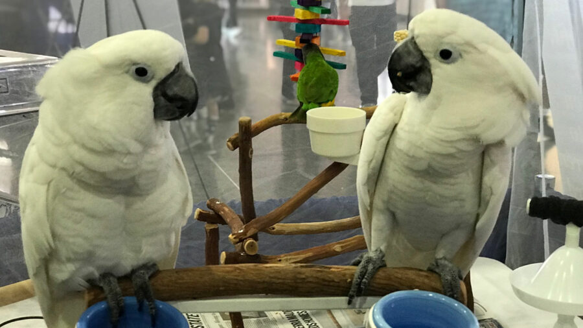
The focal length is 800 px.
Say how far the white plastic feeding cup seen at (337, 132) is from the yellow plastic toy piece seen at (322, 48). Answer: 0.26 m
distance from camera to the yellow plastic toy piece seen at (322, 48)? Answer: 1.54 m
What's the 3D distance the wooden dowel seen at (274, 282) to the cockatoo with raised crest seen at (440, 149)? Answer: 0.27 m
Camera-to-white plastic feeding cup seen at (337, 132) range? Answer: 1.35 m
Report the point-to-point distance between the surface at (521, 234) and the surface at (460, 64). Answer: 0.80 m
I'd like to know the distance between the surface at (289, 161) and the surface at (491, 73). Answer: 1.24 m
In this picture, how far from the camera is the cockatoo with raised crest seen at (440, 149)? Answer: 1.01 m
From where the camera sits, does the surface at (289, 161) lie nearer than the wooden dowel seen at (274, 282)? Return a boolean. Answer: False
